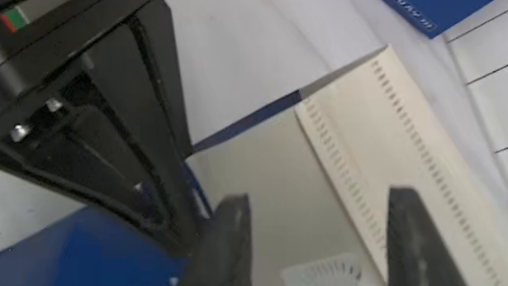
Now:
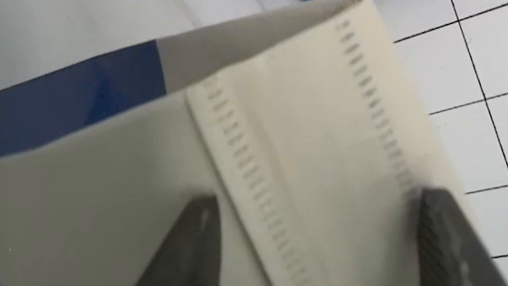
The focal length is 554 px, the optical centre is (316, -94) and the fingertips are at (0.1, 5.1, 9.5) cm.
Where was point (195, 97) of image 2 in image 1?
[300, 110]
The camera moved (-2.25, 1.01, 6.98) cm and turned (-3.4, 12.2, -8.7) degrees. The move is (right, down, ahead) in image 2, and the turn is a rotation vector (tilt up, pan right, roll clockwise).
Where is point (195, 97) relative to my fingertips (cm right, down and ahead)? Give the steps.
Same point in image 1: (300, 110)
Lens distortion: small, but non-square pixels can throw off triangulation
Estimated depth: about 8.7 cm
Right of the camera: about -1.9 cm
Down from the camera: about 2.8 cm
From the fingertips = (right, down, depth) - fingertips = (-1.9, 2.8, 8.7) - (0.1, 5.1, 9.5) = (-2.0, -2.3, -0.8) cm
Would closing now pinch that exact spot? no
